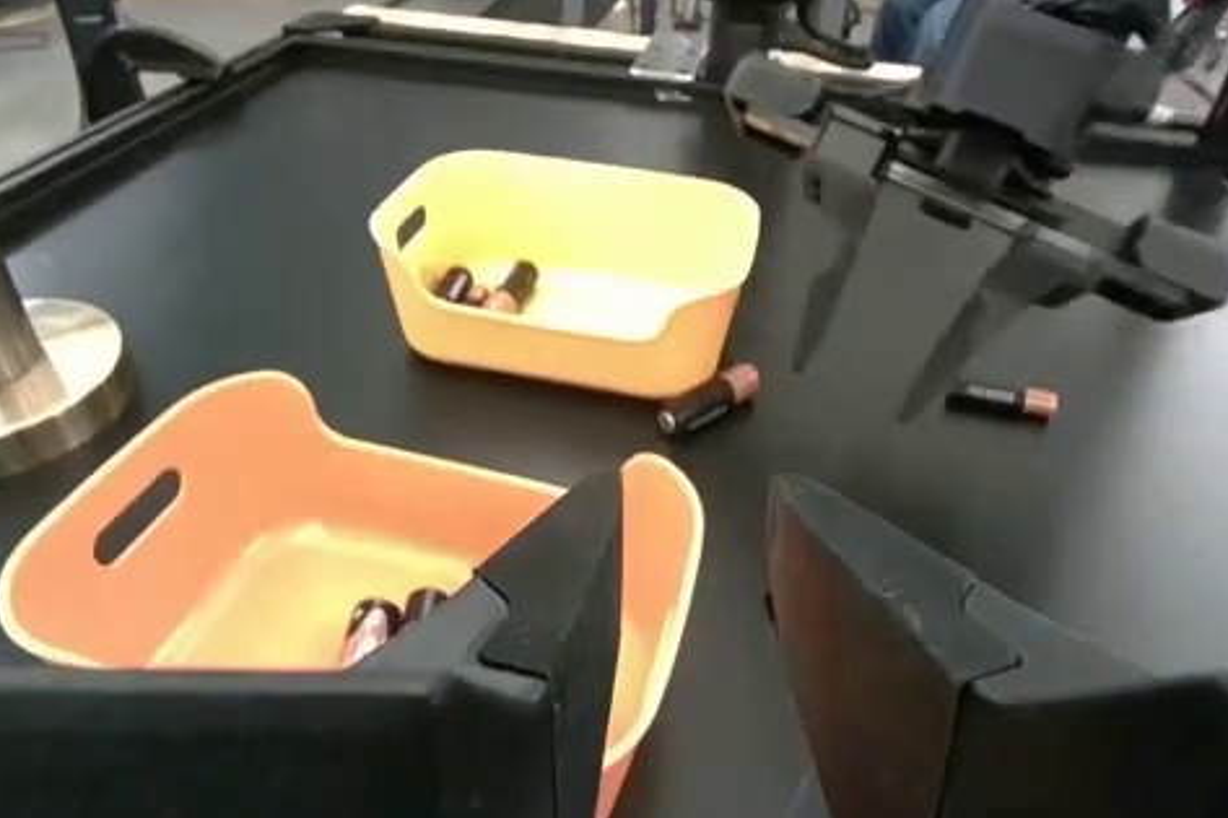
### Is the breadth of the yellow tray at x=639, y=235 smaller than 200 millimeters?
Yes

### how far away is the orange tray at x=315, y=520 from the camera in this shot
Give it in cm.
The depth is 29.0 centimeters.

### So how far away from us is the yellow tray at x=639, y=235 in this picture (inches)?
16.7 inches, roughly.

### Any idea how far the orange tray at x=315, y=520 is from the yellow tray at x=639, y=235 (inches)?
8.4 inches or so.

